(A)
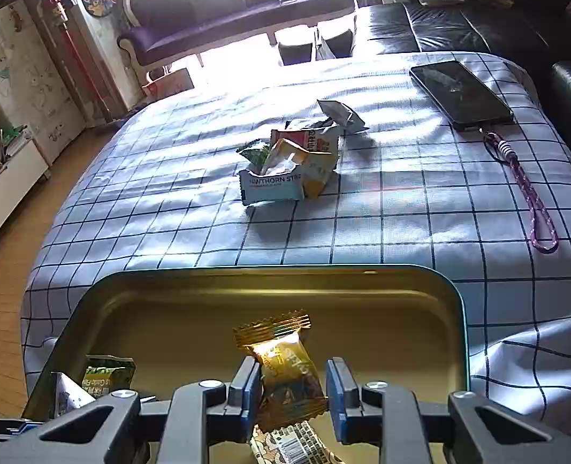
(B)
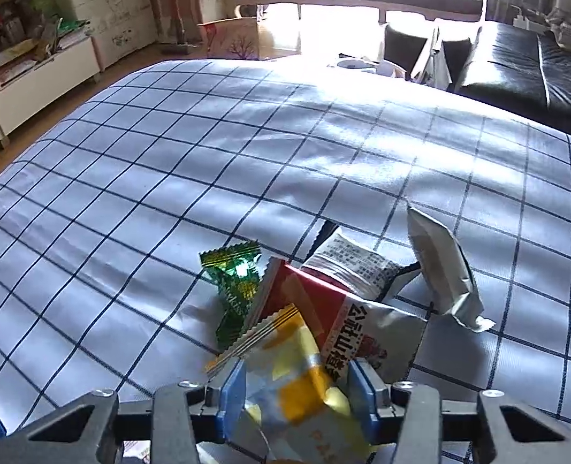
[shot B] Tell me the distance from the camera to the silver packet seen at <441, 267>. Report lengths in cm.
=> 18.5 cm.
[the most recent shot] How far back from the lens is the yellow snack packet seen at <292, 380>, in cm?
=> 13.4 cm.
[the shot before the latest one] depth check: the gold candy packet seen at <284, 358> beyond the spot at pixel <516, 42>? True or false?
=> False.
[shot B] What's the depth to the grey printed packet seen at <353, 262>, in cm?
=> 19.3 cm.
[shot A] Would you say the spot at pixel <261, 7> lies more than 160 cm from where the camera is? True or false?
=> True.
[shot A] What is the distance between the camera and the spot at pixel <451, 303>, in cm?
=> 24.2 cm.
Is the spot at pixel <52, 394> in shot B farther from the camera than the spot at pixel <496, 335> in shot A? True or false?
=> False.
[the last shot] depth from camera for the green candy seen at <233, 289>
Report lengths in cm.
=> 19.7 cm.
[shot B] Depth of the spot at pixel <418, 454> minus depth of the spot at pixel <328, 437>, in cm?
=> -7.0 cm.
